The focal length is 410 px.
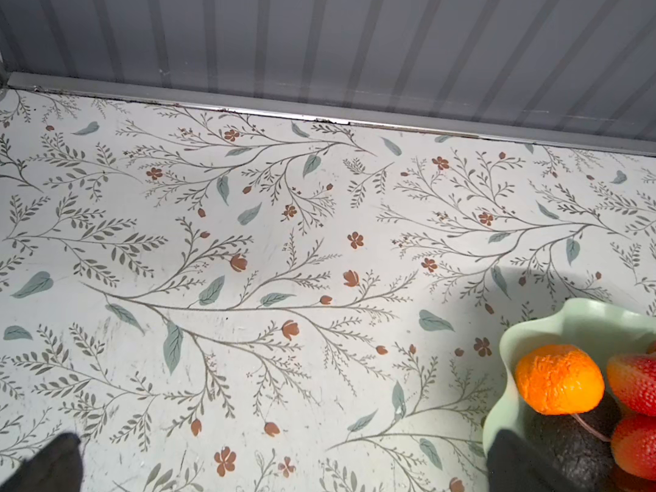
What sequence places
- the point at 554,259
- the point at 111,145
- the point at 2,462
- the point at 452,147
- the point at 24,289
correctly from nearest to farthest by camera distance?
the point at 2,462
the point at 24,289
the point at 111,145
the point at 554,259
the point at 452,147

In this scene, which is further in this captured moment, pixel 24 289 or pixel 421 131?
pixel 421 131

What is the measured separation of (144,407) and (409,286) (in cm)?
24.7

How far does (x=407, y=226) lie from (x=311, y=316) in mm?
137

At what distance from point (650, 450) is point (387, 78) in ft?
1.274

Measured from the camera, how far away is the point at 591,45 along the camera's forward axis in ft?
1.524

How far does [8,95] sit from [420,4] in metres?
0.446

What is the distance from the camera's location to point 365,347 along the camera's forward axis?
36.5cm

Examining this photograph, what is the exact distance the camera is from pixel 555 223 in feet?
1.539

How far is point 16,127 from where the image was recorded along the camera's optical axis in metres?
0.388

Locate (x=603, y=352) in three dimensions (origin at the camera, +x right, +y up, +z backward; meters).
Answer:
(0.221, -0.079, -0.368)

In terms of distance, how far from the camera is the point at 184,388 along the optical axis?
1.044ft

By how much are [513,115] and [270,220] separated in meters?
0.355

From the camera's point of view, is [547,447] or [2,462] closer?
[2,462]

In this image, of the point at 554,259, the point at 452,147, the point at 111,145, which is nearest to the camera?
the point at 111,145

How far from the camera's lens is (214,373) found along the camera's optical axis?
32.9cm

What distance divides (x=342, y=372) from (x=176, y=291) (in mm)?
156

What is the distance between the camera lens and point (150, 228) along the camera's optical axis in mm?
370

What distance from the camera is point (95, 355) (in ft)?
1.031

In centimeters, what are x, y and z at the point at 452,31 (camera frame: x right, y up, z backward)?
(13.0, 21.3, -44.0)

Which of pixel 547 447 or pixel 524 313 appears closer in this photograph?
pixel 547 447

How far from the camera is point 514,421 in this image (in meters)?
0.322

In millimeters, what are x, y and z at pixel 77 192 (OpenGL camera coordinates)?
(-243, 48, -371)
